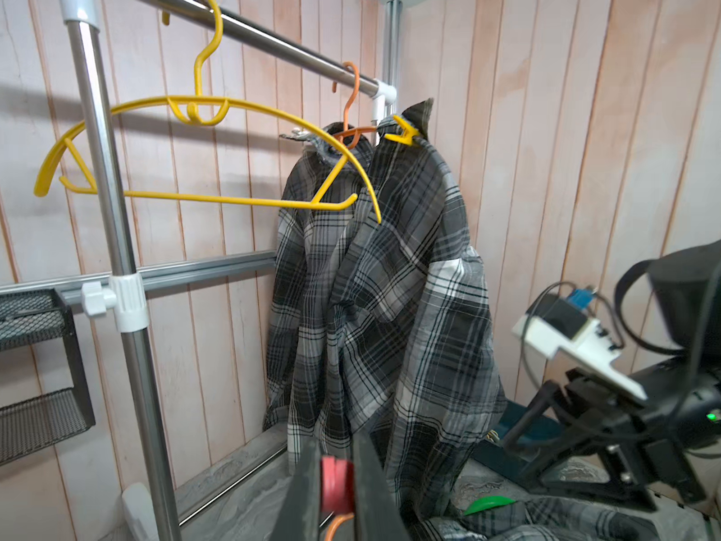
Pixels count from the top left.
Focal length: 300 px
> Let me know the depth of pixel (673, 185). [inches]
About 22 in.
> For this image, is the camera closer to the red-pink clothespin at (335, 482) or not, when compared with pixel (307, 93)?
yes
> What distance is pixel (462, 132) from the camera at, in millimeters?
Roughly 727 mm.
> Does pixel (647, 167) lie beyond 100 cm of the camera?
no
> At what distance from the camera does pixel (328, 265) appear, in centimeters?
45 cm or so.
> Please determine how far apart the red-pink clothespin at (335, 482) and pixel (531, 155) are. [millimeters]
The distance is about 733 mm.
